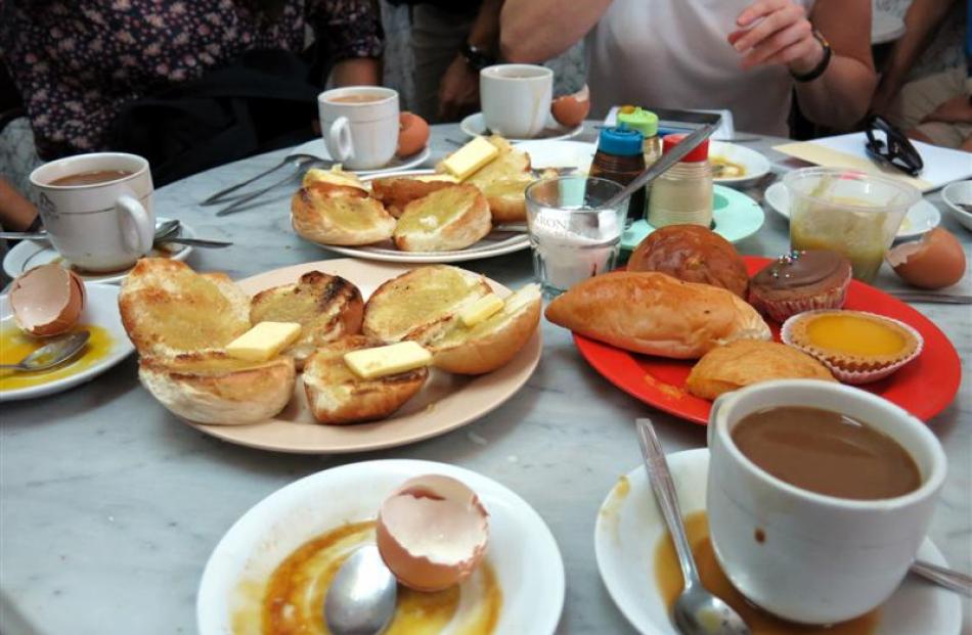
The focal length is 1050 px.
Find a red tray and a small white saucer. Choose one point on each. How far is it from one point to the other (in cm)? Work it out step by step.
Red tray: at (896, 388), depth ≈ 57.8 cm
Small white saucer: at (647, 528), depth ≈ 47.6 cm
Difference in the image plane ≈ 16.3 cm
Depth difference = 57.8 − 47.6 = 10.2 cm
Straight-line distance = √(difference in the image plane² + depth difference²) = √(16.3² + 10.2²) = 19.2 cm
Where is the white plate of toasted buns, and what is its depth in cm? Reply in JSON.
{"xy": [321, 348], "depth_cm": 59.8}
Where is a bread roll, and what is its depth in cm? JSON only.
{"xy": [657, 314], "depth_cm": 60.6}
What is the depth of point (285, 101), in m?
1.058
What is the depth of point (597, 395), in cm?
60.4
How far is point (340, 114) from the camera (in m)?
0.909
